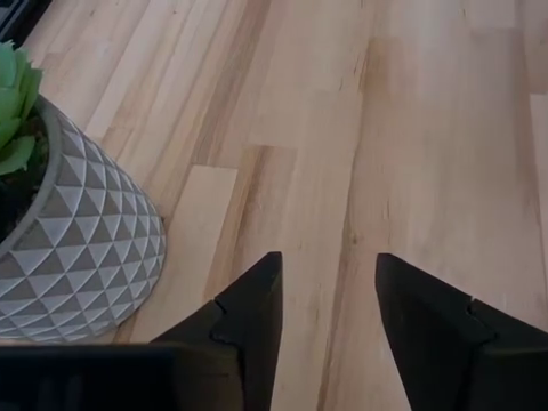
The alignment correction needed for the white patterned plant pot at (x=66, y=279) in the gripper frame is 13 cm to the left and 5 cm down.
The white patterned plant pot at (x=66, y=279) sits 16 cm from the gripper's fingertips.
